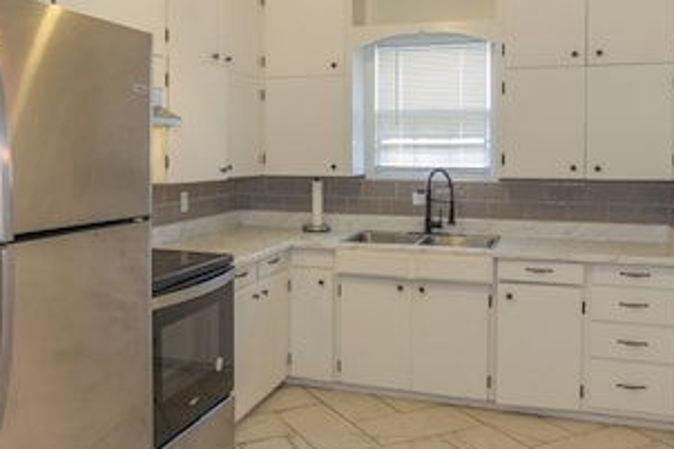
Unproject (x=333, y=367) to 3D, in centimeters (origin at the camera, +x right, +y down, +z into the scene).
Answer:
(-3, 83, 415)

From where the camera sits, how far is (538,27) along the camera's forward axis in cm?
394

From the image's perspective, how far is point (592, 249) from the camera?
388 centimetres

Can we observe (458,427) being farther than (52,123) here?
Yes

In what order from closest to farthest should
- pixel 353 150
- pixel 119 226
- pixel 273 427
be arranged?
pixel 119 226, pixel 273 427, pixel 353 150

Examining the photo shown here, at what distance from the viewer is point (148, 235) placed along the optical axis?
2.28 metres

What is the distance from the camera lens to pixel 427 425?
3737 millimetres

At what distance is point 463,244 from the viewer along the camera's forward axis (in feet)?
13.9

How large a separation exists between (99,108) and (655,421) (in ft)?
10.5

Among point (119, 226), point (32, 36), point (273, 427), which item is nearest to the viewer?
point (32, 36)

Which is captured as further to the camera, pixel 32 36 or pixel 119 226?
pixel 119 226

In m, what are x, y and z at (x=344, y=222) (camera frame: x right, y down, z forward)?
(0.04, -0.02, 4.63)

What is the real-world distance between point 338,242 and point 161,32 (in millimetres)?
1571

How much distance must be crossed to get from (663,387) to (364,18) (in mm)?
2706

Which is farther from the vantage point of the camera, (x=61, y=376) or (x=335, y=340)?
(x=335, y=340)

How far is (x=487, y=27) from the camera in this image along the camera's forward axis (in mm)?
4054

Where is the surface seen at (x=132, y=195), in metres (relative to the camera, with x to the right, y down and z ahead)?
(-0.66, -0.10, 2.17)

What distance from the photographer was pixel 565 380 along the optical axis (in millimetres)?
3818

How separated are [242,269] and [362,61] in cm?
174

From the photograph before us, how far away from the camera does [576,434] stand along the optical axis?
12.1ft

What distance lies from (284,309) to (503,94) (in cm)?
177

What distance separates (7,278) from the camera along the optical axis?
5.35ft

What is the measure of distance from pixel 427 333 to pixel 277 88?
1782 mm
